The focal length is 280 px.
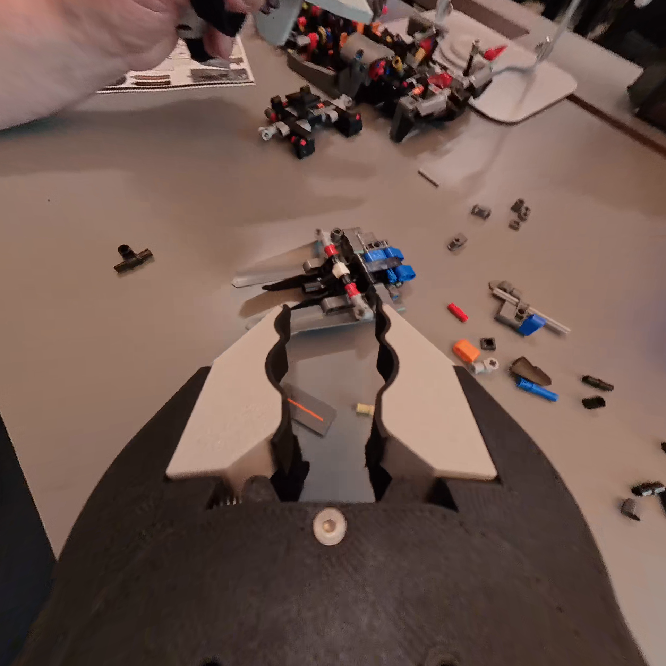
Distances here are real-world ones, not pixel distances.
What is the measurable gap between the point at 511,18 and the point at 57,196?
63.2cm

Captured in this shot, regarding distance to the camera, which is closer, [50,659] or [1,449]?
[50,659]

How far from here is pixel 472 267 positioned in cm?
21.3

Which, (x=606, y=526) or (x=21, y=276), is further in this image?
(x=21, y=276)

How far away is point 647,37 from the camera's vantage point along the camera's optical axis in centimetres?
78.3

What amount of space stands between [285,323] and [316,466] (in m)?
0.081

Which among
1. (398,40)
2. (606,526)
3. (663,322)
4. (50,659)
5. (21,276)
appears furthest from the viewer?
(398,40)

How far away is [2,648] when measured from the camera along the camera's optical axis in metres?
0.143

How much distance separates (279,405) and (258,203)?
194 millimetres

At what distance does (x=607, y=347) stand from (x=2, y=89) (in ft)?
1.482

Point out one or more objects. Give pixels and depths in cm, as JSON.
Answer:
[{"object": "black T-piece", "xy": [133, 258], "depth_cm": 18.4}, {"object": "flat wing-shaped subassembly", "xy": [339, 281], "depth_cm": 17.3}]

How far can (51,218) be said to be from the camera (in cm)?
19.8

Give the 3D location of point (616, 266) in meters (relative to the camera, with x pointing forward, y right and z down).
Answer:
(0.226, 0.230, -0.054)

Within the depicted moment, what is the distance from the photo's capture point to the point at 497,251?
22.3cm

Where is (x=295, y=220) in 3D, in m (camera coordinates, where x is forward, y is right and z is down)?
(0.218, -0.029, -0.087)

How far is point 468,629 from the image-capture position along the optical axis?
0.128 feet

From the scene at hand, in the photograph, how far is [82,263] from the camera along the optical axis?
0.609ft

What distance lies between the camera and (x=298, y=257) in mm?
196
